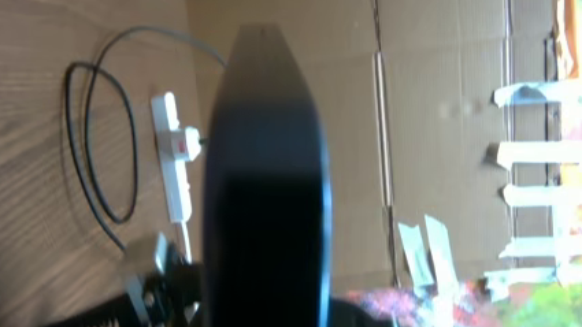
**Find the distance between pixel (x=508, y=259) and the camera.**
118.6 cm

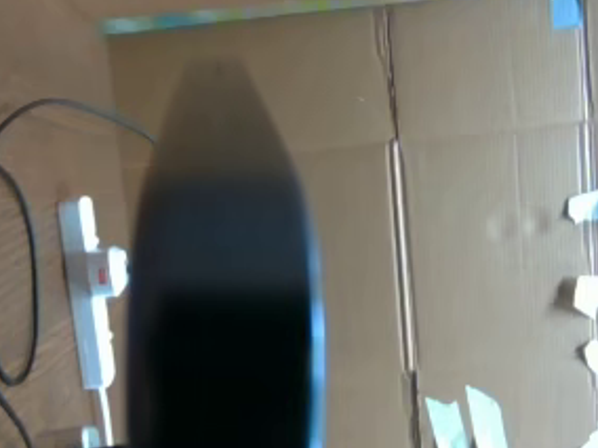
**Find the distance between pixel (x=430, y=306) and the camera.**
115.1 cm

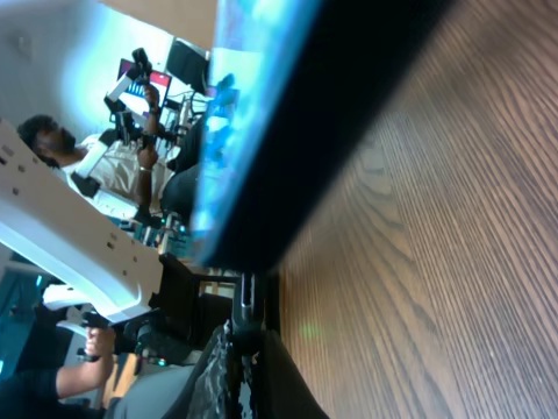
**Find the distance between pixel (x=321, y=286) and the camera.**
35.9 cm

